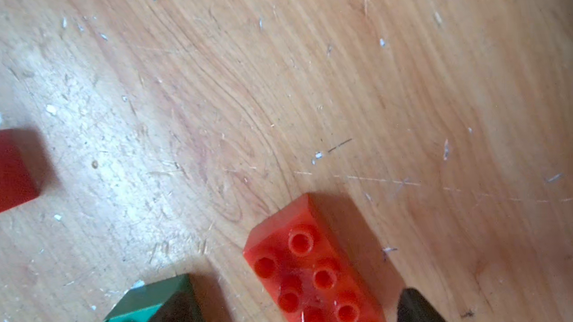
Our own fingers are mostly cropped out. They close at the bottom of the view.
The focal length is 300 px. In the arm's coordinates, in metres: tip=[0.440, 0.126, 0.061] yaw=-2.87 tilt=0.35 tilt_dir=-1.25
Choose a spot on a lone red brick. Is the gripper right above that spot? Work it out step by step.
Lone red brick: at (318, 287)
Spot straight below the gripper: (298, 265)
Offset right in the image ≈ 0.008 m
Offset up in the image ≈ -0.006 m
Image right, in the arm's axes = (cos(yaw), sin(yaw)) = (cos(-2.87), sin(-2.87)) = (-0.963, -0.268)
Image up, in the arm's axes = (-sin(yaw), cos(yaw)) = (0.268, -0.963)
Move = offset right × image right + offset up × image up = 0.008 × (-0.963, -0.268) + (-0.006) × (0.268, -0.963) = (-0.009, 0.004) m
Goal = tip + move = (0.440, 0.126) + (-0.009, 0.004) = (0.431, 0.130) m
Length of the move = √((-0.009)² + 0.004²) = 0.010 m
Lined up (within 0.02 m)? 0.010 < 0.02, so yes
